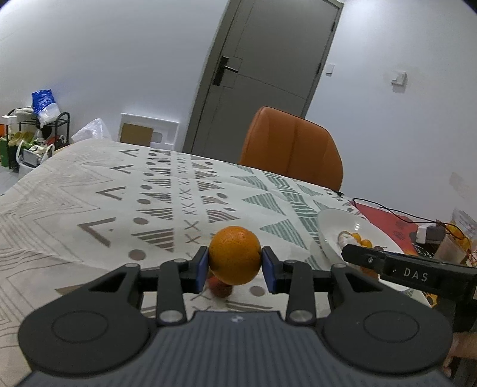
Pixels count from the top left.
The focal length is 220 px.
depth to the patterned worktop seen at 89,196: 258 mm
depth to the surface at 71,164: 309 mm
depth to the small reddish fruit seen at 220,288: 208 mm
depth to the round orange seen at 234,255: 134 mm
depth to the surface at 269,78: 1524 mm
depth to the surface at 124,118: 1429 mm
